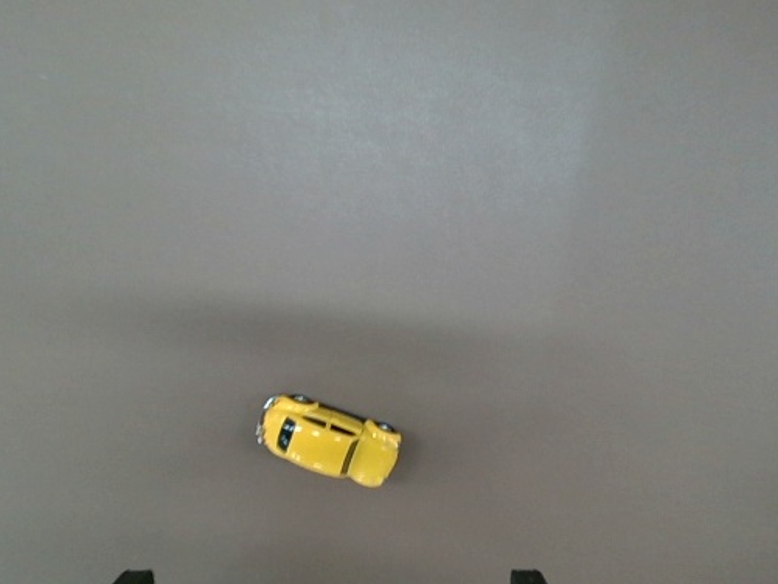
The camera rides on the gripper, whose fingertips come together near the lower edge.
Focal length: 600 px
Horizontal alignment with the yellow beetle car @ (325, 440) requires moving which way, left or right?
Left.
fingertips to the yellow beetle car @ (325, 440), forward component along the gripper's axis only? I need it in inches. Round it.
11 inches.
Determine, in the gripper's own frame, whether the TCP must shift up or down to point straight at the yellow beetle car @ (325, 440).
Down.
